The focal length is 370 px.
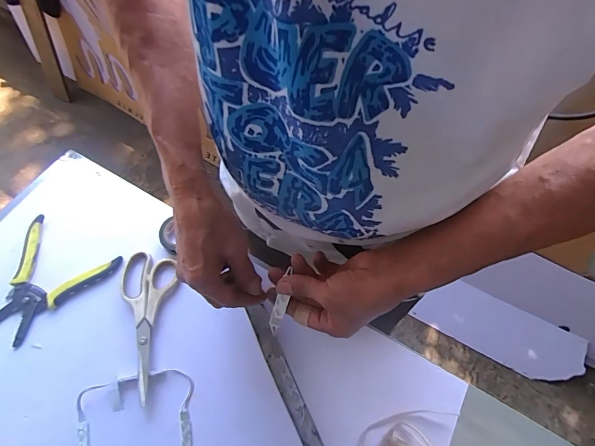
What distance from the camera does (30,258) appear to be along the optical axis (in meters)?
0.493

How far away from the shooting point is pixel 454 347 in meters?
1.216

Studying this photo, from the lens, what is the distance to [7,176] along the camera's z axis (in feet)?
5.016

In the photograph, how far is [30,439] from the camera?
1.334ft

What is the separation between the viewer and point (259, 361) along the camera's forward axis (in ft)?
1.473

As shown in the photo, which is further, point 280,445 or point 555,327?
point 555,327

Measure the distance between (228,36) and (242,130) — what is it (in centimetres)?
7.6

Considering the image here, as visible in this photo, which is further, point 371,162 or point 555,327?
point 555,327

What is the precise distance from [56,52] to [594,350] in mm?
2232

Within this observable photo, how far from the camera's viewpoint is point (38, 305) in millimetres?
467

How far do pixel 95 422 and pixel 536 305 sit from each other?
47.22 inches

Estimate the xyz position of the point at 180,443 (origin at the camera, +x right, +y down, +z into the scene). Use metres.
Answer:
(-0.130, 0.243, 0.406)

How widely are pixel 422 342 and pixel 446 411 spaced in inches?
33.33

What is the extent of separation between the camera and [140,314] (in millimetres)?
454

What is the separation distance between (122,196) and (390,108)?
1.561 feet

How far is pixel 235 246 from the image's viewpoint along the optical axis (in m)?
0.344

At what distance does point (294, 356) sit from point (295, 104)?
312mm

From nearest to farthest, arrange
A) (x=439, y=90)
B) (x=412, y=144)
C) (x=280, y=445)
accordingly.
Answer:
(x=439, y=90) → (x=412, y=144) → (x=280, y=445)

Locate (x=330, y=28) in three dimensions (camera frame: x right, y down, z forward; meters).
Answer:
(0.019, -0.110, 0.211)

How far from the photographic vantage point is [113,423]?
412 millimetres

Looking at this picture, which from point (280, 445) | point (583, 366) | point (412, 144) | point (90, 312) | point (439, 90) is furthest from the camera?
point (583, 366)

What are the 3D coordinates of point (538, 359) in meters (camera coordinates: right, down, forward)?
(0.731, 0.416, 1.164)

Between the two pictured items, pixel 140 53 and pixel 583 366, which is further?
pixel 583 366
